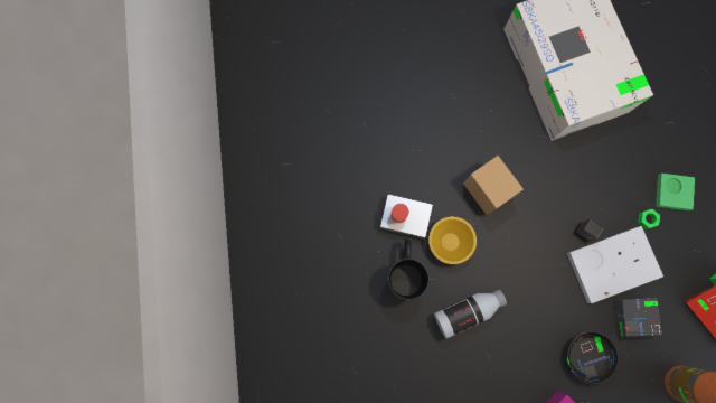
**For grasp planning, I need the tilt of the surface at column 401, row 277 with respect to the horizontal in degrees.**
0 degrees

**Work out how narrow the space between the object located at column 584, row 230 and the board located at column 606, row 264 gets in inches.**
0.3in

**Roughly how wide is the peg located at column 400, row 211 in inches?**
1.2in

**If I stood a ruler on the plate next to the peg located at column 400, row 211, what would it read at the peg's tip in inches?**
1.6in

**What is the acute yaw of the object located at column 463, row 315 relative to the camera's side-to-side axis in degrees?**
24 degrees

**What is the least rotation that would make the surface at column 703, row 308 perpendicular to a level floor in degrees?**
59 degrees

